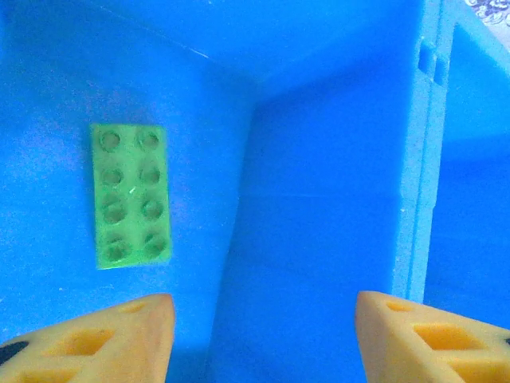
Query: For the next grasp on the blue bin at [304, 112], shift left or shift right?
Result: right
Query: In the wrist camera image, does the gripper need to move up or down to point straight at the blue bin at [304, 112]?
Result: up
Query: How far ahead of the fingertips is the blue bin at [304, 112], measured along the gripper's pointing direction, in cm?
Result: approx. 8.9 centimetres
